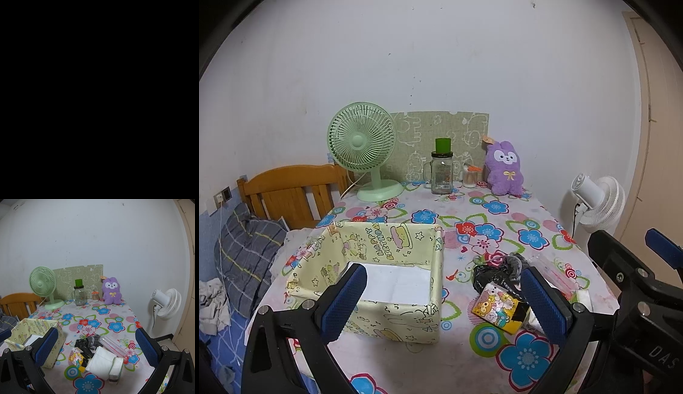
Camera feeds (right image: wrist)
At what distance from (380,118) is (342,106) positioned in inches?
12.95

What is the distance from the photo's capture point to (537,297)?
0.08 meters

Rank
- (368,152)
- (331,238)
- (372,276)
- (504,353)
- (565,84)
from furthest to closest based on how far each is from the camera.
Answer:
1. (565,84)
2. (368,152)
3. (372,276)
4. (331,238)
5. (504,353)

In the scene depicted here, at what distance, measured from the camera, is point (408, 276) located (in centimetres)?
30.9

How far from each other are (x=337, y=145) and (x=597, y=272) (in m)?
0.76

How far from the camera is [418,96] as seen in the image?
1.992ft

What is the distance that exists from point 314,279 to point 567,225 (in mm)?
1149

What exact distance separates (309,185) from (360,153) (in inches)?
17.83

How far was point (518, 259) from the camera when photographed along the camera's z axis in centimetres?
28.3

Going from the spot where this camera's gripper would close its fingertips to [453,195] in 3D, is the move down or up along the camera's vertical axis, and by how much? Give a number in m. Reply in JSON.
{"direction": "up", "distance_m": 0.090}

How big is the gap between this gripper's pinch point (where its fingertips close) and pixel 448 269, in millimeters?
221

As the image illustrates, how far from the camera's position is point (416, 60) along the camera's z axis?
530mm

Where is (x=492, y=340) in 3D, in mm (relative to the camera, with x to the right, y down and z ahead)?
(70, 179, 208)

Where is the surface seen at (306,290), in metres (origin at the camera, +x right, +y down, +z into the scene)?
(-0.158, 0.091, 0.160)

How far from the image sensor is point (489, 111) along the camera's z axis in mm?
641

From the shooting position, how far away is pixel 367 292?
273 millimetres

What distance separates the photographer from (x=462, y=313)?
0.25 meters

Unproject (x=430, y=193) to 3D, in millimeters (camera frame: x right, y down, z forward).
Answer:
(-43, -65, 657)

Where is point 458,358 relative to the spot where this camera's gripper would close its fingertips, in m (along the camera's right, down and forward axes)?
(0.021, 0.156, 0.057)

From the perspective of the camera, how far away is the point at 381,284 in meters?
0.29

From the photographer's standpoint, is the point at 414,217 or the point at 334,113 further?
the point at 334,113

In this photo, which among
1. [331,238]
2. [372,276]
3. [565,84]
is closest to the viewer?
[331,238]

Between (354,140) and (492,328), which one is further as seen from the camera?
(354,140)

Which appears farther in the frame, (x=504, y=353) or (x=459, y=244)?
(x=459, y=244)

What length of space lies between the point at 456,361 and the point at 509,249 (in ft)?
0.87

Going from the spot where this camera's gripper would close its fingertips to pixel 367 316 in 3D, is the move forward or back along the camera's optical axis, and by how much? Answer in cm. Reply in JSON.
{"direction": "forward", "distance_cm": 4.1}

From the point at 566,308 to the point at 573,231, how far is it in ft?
2.87
